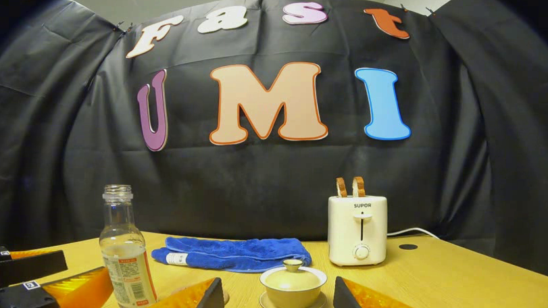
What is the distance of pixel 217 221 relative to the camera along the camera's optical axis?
2.278 ft

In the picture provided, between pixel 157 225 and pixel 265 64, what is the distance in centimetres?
80.0

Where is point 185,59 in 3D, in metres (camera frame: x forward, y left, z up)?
(0.768, 0.363, 0.462)

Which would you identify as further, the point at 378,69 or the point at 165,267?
the point at 378,69

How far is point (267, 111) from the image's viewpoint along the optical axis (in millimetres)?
687

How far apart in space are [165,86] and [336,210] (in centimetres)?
78.9

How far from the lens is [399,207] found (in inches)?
23.85

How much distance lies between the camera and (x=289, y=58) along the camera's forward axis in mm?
726

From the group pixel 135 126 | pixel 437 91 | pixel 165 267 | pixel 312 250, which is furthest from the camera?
pixel 135 126

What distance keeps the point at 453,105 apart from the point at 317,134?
57.8 centimetres

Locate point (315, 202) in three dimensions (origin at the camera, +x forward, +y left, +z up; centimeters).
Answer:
(65.9, -13.2, -17.3)

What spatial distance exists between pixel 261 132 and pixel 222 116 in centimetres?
14.3

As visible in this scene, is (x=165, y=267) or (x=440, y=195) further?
(x=440, y=195)

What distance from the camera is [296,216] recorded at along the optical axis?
66.5 cm

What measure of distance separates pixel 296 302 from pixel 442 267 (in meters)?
0.357

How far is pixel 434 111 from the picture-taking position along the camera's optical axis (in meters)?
0.622

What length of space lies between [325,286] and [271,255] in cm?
16.8

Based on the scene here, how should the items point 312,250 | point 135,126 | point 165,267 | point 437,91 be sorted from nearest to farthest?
point 165,267 → point 312,250 → point 437,91 → point 135,126

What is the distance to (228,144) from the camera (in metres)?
0.689

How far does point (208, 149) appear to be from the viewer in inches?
27.55

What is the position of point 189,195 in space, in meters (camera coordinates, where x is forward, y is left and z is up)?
(0.703, 0.300, -0.157)

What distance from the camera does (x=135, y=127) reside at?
746 millimetres

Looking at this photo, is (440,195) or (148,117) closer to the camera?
(440,195)
